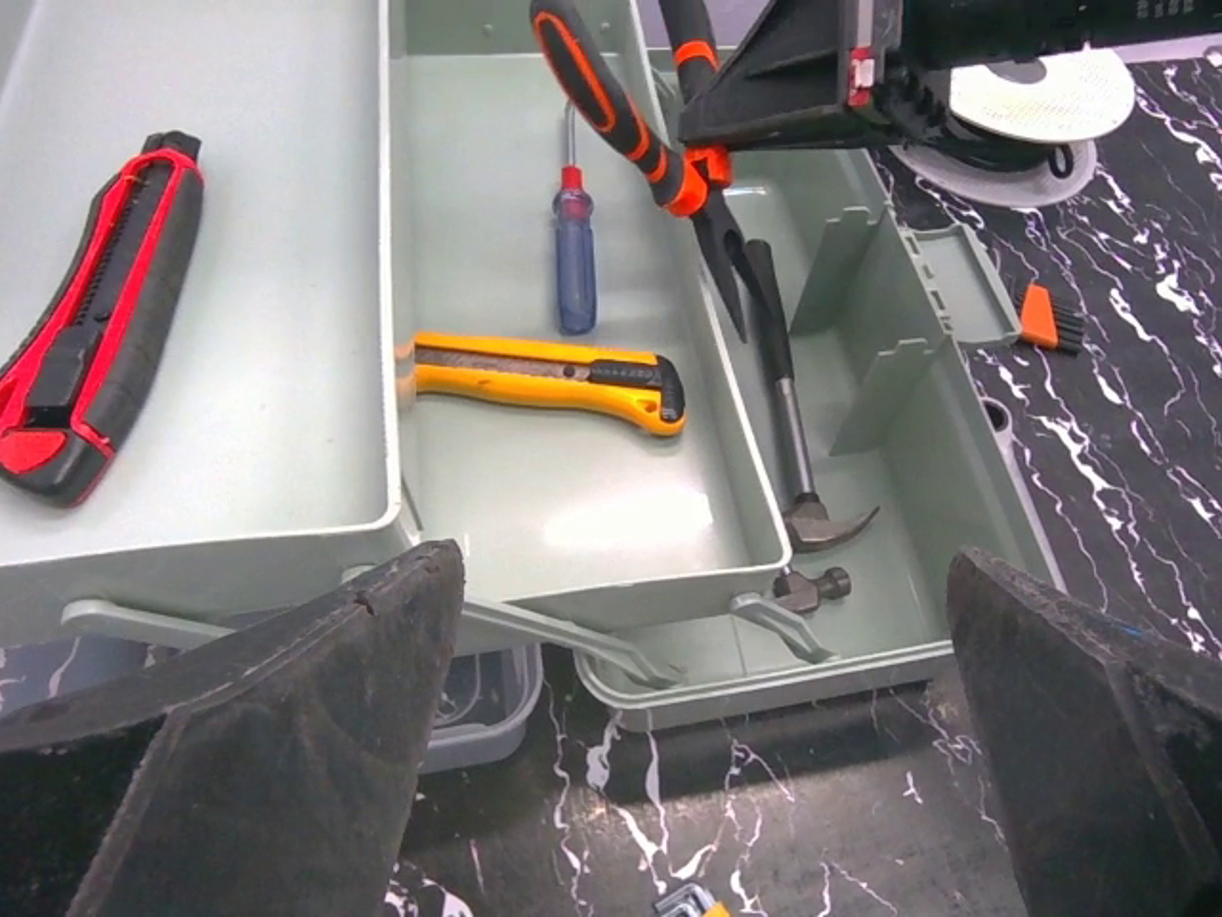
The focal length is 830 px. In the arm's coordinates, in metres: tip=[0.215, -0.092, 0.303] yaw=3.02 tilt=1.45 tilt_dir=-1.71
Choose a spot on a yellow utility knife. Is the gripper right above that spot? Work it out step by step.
Yellow utility knife: at (535, 373)
Going straight down, the gripper lands at: (633, 830)
Offset right in the image ~ -0.057 m
Offset up in the image ~ 0.160 m
Image right, in the arm's axes = (cos(yaw), sin(yaw)) = (cos(3.02), sin(3.02)) = (-0.993, 0.121)
Image up, in the arm's axes = (-sin(yaw), cos(yaw)) = (-0.121, -0.993)
Move = offset right * image right + offset up * image up = -0.057 * (-0.993, 0.121) + 0.160 * (-0.121, -0.993) = (0.037, -0.166) m
Goal = tip + move = (0.215, -0.092) + (0.037, -0.166) = (0.252, -0.258) m
Length of the move = sqrt(0.037**2 + (-0.166)**2) = 0.170 m
Lined up (within 0.02 m)? 0.170 >= 0.02, so no
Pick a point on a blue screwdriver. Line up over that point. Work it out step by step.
Blue screwdriver: at (575, 205)
Going straight down, the gripper lands at: (633, 830)
Offset right in the image ~ -0.049 m
Offset up in the image ~ 0.264 m
Image right, in the arm's axes = (cos(yaw), sin(yaw)) = (cos(3.02), sin(3.02)) = (-0.993, 0.121)
Image up, in the arm's axes = (-sin(yaw), cos(yaw)) = (-0.121, -0.993)
Move = offset right * image right + offset up * image up = -0.049 * (-0.993, 0.121) + 0.264 * (-0.121, -0.993) = (0.017, -0.268) m
Goal = tip + move = (0.215, -0.092) + (0.017, -0.268) = (0.232, -0.360) m
Length of the move = sqrt(0.017**2 + (-0.268)**2) = 0.269 m
Lined up to begin with (within 0.02 m)? 0.269 >= 0.02, so no
